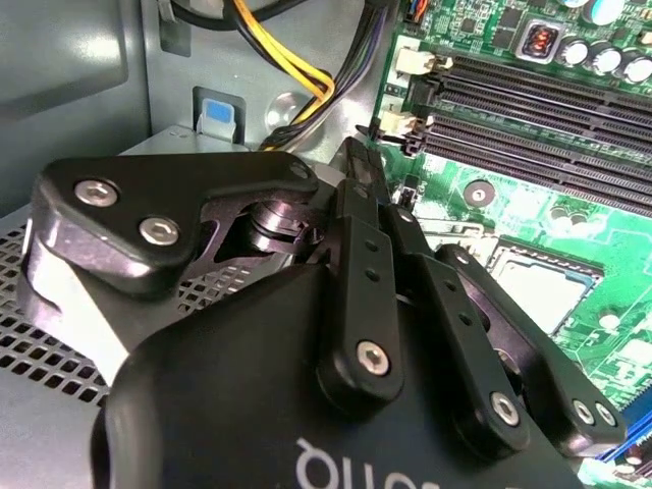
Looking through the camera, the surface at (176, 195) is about 8.4 centimetres away.
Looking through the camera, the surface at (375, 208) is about 12.7 centimetres away.
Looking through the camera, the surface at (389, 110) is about 14.4 centimetres away.
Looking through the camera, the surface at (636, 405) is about 19.5 centimetres away.
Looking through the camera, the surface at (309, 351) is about 7.2 centimetres away.
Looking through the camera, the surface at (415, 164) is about 16.3 centimetres away.
